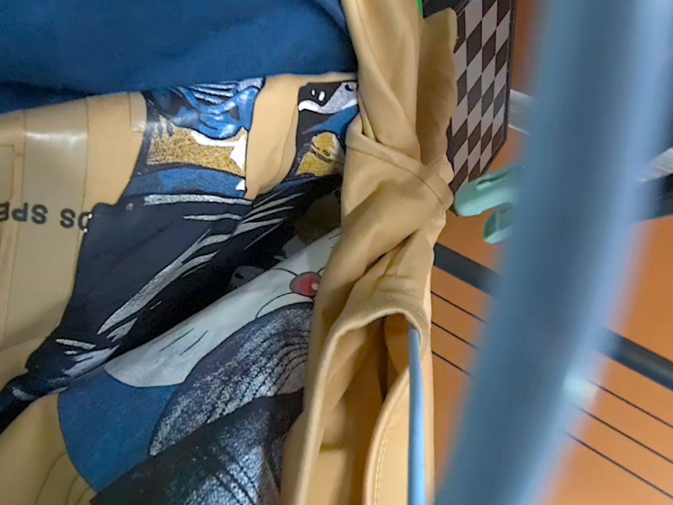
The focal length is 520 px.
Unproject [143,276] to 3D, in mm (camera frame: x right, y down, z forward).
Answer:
(-72, 8, 216)

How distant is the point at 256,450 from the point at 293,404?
0.062 ft

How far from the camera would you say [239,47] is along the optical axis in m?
0.219

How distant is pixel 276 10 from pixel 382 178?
0.080 m

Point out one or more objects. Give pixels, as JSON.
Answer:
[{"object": "light blue wire hanger", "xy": [573, 116]}]

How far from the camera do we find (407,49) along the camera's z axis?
0.822 feet

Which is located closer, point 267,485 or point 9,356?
point 267,485

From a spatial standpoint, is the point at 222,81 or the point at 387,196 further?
the point at 387,196

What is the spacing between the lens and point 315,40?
24.0 centimetres

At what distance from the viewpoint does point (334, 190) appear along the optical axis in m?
0.267

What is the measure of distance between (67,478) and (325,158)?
0.152 m

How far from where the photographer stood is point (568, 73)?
0.045m

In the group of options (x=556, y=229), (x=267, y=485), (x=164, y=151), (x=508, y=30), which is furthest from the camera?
(x=508, y=30)

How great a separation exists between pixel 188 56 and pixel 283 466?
143 mm

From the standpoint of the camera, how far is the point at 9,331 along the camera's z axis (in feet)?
0.639

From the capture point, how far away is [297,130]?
234 mm

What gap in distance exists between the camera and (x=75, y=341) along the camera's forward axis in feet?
0.713

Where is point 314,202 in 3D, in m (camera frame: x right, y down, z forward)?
(-0.009, -0.023, 0.261)
